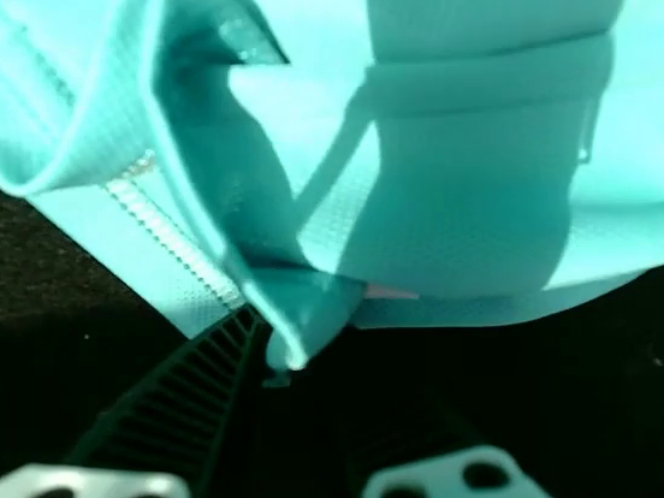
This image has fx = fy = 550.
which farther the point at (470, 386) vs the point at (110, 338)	the point at (470, 386)
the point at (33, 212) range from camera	11.5 cm
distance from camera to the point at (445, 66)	11.0 cm
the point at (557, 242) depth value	12.0 cm
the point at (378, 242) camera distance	12.1 cm
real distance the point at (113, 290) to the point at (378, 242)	6.4 cm
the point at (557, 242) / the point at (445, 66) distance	4.5 cm
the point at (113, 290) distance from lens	13.1 cm
